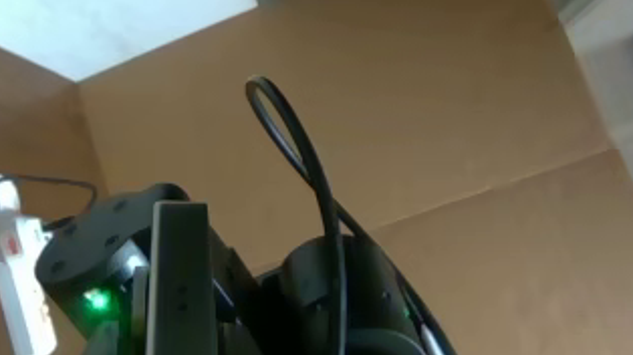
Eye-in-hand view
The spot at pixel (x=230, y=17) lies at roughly 109.3 cm from the camera.
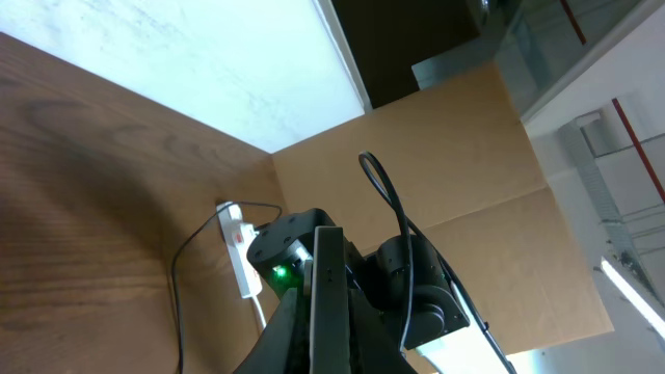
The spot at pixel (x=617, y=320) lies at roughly 287.8 cm from the camera.
